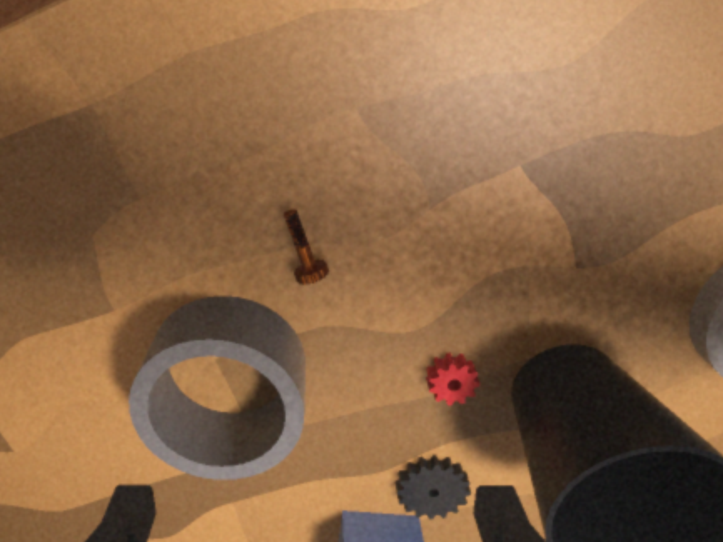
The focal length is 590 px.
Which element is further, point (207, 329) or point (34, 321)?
point (34, 321)

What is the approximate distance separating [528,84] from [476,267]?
10.0cm

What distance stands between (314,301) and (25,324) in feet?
0.580

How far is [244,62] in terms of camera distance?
0.927 ft

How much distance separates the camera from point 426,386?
37.3 centimetres

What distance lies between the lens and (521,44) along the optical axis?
0.289 meters

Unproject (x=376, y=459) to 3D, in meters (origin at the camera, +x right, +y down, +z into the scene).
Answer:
(0.010, 0.127, 0.397)

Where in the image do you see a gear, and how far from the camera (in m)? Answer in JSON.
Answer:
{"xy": [451, 379], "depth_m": 0.356}

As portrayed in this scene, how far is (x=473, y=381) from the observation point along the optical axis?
357mm

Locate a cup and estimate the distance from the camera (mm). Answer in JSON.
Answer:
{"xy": [628, 496], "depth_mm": 342}

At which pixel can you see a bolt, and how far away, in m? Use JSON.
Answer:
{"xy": [304, 252], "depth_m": 0.314}

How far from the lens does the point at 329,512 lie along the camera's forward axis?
0.416 meters

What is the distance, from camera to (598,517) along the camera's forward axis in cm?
33.6

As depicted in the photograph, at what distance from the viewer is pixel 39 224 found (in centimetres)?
31.0

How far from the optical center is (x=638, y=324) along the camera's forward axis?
36.2 centimetres

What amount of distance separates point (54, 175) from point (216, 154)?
0.089m

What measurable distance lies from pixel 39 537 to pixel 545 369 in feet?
1.243

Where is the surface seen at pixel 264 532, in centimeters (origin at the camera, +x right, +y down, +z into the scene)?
(-7.1, 19.2, 42.2)
